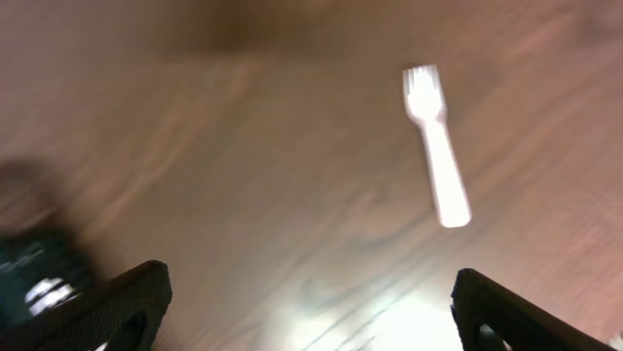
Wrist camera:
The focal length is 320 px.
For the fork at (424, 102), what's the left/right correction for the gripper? Maybe 11.2 centimetres to the right.
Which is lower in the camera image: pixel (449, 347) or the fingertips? Pixel (449, 347) is lower in the camera image.
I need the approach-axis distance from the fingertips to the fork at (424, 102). 23.9 centimetres in the pointing direction.
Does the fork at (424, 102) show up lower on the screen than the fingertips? No.
